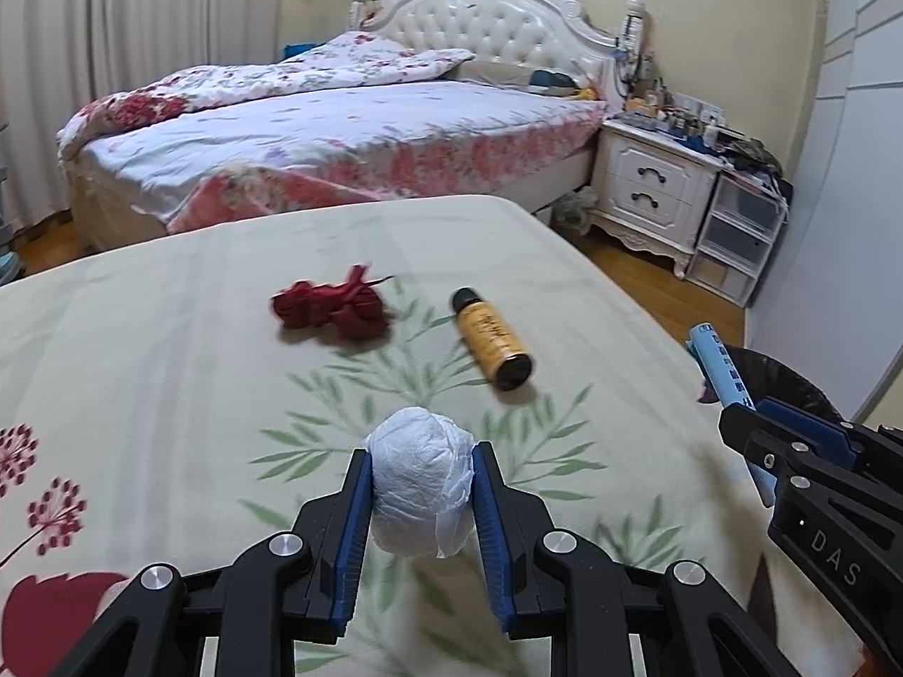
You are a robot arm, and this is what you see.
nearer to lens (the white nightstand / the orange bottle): orange bottle
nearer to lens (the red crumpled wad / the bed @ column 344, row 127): red crumpled wad
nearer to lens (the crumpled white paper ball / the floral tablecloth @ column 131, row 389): crumpled white paper ball
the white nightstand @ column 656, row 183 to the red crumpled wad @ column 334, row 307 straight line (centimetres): 175
